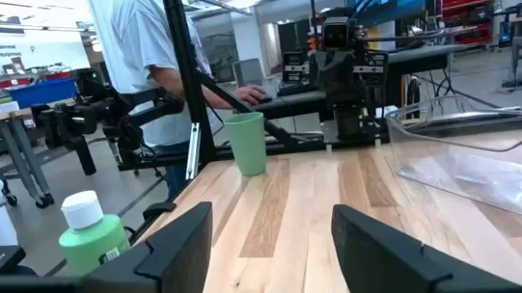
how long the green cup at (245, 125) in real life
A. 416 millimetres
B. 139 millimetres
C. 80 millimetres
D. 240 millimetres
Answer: B
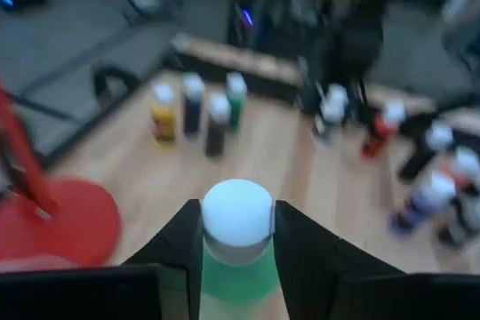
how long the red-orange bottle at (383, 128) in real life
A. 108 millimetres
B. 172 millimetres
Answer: A
